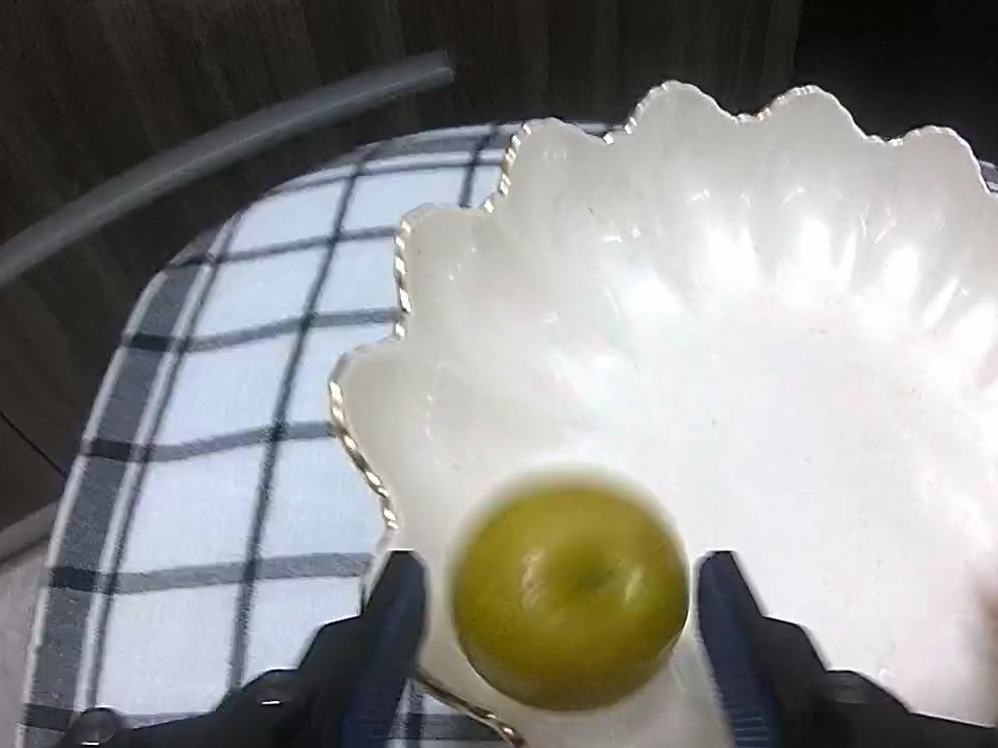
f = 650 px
For my lab report, what is the width of the green apple? (in cm)
About 4.0 centimeters.
Estimate the distance from the camera to the blue-and-white checked cloth. (in cm)
About 22.1 centimeters.
What is the direct line distance between the blue-and-white checked cloth at (223, 445) and the green apple at (571, 598)? (in cm)
About 18.0 centimeters.
